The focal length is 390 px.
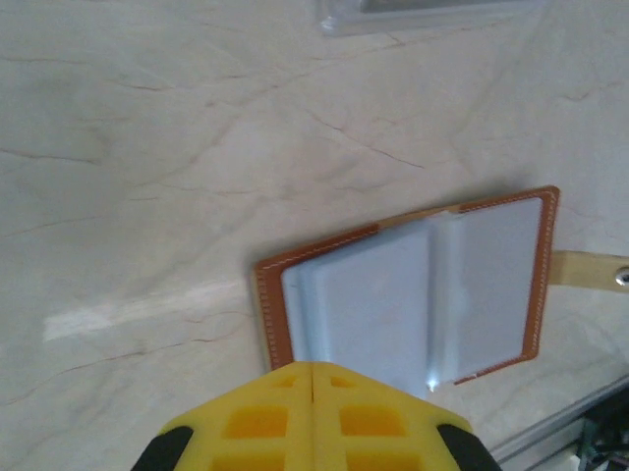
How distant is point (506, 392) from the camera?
260mm

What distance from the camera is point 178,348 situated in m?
0.14

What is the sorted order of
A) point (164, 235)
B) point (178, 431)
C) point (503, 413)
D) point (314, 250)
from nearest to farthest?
point (178, 431)
point (164, 235)
point (314, 250)
point (503, 413)

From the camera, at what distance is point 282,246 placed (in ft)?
0.49

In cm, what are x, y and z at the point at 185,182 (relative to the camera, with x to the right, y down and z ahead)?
(-4.0, -1.8, 12.6)

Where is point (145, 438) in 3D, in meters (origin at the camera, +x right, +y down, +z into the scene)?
(-0.063, 0.078, 0.147)

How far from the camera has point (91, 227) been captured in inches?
4.62

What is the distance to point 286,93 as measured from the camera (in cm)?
13.2

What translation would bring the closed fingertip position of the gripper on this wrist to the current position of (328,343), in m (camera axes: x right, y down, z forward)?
(0.007, 0.008, 0.063)

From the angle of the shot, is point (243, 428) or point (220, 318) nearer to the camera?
point (243, 428)

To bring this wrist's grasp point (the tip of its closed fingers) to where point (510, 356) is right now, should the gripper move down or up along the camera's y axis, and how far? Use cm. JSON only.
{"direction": "down", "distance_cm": 3.3}

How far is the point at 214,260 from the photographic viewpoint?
138 millimetres

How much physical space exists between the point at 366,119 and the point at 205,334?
102mm

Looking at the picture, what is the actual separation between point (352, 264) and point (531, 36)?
0.443 feet

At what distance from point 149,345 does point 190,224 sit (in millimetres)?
47

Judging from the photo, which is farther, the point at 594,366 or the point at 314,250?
the point at 594,366

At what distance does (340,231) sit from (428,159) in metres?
0.05

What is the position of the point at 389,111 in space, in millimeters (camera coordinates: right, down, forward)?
(32, -50, 152)

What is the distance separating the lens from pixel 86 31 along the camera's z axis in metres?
0.10

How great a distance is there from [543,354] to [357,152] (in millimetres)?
218

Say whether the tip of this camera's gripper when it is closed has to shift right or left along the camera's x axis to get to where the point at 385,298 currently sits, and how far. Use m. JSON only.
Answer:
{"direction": "right", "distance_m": 0.031}

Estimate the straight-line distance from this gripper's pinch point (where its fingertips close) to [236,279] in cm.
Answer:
6.2

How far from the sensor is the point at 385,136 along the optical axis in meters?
0.15

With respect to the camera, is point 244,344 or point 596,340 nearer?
point 244,344

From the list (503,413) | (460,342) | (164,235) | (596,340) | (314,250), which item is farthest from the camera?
(596,340)

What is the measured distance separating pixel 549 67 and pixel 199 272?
0.19 metres

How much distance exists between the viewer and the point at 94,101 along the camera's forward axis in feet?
0.35
